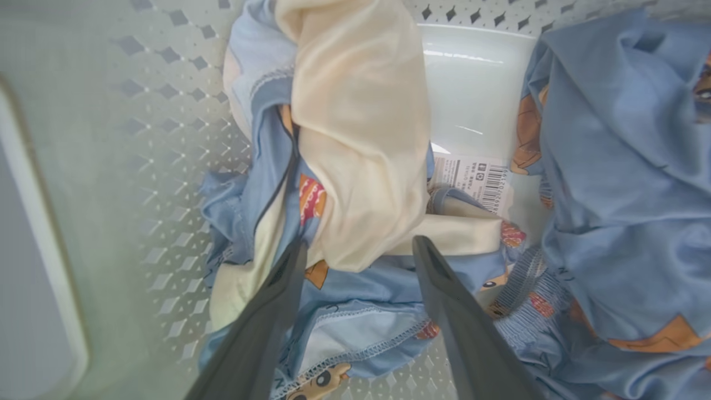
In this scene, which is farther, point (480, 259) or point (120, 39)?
point (480, 259)

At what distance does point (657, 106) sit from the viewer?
0.079 m

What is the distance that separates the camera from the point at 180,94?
4.36 inches

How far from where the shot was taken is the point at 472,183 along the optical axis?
0.173 metres

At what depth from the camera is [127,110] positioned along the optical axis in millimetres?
90

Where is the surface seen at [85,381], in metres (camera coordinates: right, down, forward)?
(-0.093, 0.058, 0.087)

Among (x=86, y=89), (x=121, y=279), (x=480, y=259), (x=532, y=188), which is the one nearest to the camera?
(x=86, y=89)

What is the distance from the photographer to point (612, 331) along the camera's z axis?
118 millimetres

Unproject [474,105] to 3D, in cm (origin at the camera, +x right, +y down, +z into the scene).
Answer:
(6.9, -6.2, 15.7)

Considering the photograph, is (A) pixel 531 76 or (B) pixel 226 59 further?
(A) pixel 531 76

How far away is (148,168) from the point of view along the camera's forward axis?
104mm

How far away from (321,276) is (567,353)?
0.503ft

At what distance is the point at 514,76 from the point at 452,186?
0.235 feet

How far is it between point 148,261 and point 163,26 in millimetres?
89

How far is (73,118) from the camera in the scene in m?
0.076

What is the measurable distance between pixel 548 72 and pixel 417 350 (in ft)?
0.554

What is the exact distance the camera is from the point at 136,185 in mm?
101

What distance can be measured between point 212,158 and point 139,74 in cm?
5.6

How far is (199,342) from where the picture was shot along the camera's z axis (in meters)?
0.136

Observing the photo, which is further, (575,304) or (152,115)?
(575,304)

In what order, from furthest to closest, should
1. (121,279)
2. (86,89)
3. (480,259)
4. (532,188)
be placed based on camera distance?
(532,188) → (480,259) → (121,279) → (86,89)

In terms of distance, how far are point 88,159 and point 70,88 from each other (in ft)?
0.070

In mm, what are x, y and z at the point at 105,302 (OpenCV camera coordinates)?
(-89, 32, 94)
